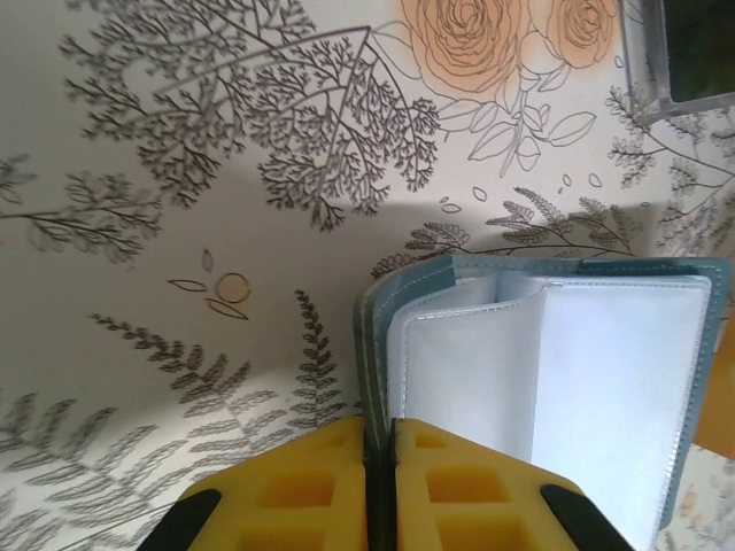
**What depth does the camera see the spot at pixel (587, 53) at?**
approx. 13.4 cm

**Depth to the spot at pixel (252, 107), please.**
approx. 9.6 cm

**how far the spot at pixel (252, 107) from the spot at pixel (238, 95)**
approx. 0.4 cm

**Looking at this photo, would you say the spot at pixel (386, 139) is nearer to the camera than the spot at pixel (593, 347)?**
yep

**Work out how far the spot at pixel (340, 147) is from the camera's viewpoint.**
approx. 10.6 cm

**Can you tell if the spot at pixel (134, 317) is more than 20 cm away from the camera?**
nope

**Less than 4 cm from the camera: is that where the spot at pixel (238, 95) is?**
nope

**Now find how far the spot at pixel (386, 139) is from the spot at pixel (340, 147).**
approx. 1.3 cm

